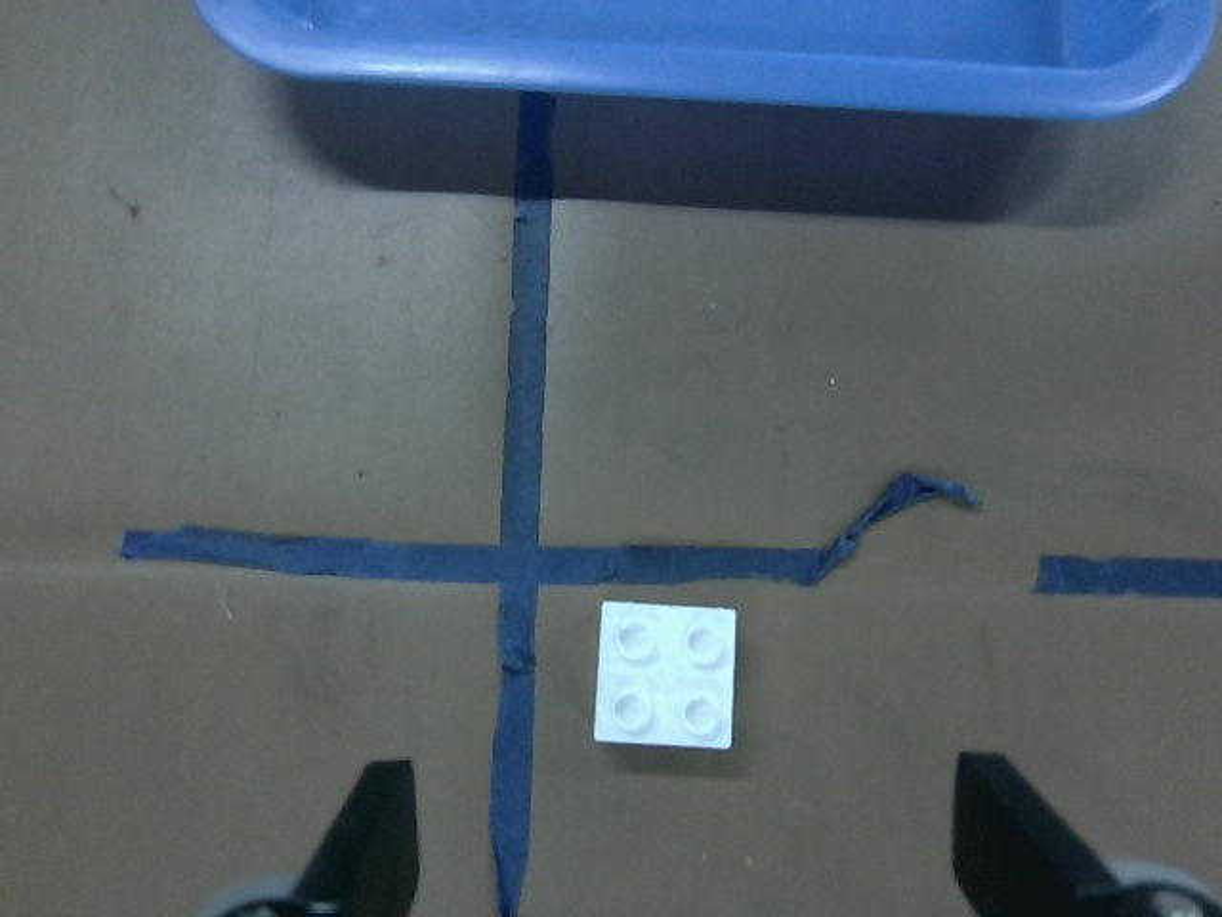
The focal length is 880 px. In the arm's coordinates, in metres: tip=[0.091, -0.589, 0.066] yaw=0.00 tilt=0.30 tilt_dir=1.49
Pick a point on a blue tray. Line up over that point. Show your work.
Blue tray: pixel (990, 42)
Going straight down, the gripper lands at: (664, 753)
Gap right in the picture ≈ 0.101 m
Gap up in the picture ≈ 0.192 m
Picture right, in the arm's axes = (cos(yaw), sin(yaw)) = (cos(0.00), sin(0.00)) = (1.000, 0.000)
Picture up, in the arm's axes = (-sin(yaw), cos(yaw)) = (0.000, 1.000)
Move = gap right * picture right + gap up * picture up = 0.101 * (1.000, 0.000) + 0.192 * (0.000, 1.000) = (0.101, 0.192) m
New position = tip + move = (0.091, -0.589) + (0.101, 0.192) = (0.192, -0.397) m
Length of the move = sqrt(0.101^2 + 0.192^2) = 0.217 m
Lined up before the move (within 0.02 m)? 0.217 >= 0.02, so no
